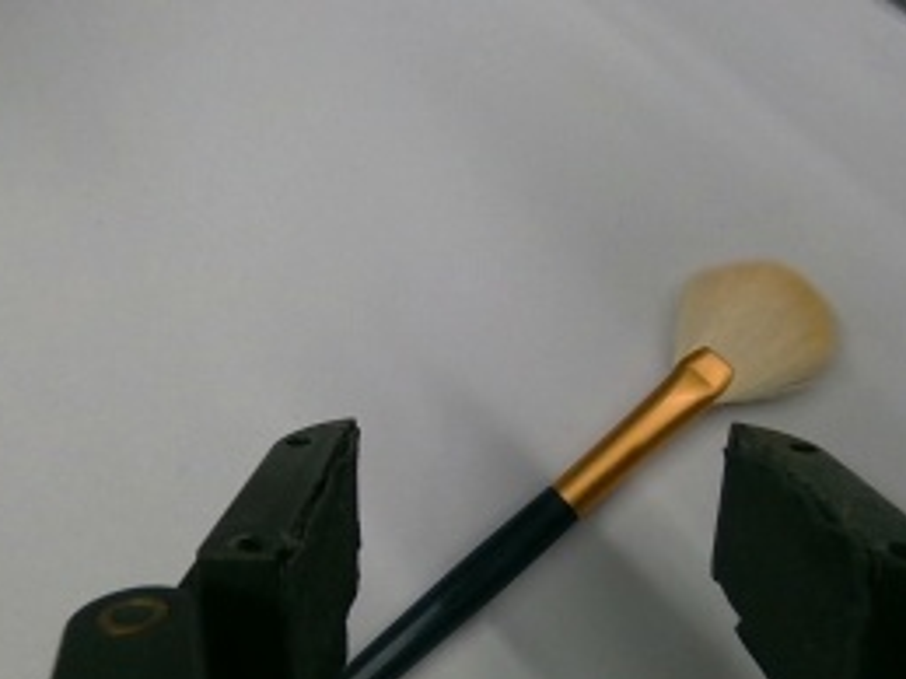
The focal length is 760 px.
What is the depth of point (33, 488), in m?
0.151
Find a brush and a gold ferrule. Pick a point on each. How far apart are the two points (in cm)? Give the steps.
Brush: at (757, 323), depth ≈ 12.4 cm
Gold ferrule: at (697, 376), depth ≈ 12.5 cm
Gap across the image ≈ 1.3 cm
Depth gap = 12.5 - 12.4 = 0.1 cm
Total distance = sqrt(gap across the image^2 + depth gap^2) = sqrt(1.3^2 + 0.1^2) = 1.3 cm
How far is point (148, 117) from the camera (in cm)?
16.9
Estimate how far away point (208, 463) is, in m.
0.145
